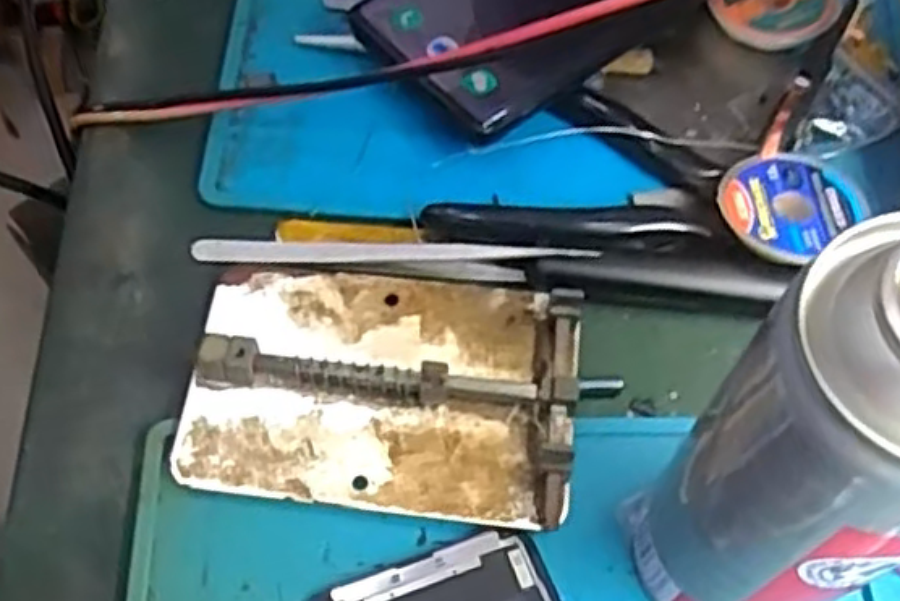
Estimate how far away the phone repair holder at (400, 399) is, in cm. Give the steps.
Endpoints: (192, 371), (575, 417)
Physical size ≈ 11.6 cm
Size in pixels = √((575 - 192)² + (417 - 371)²) = 386 px
Focal length ≈ 980 px
Depth = focal length · physical size / size in pixels = 980 · 11.6 / 386 = 29.5 cm
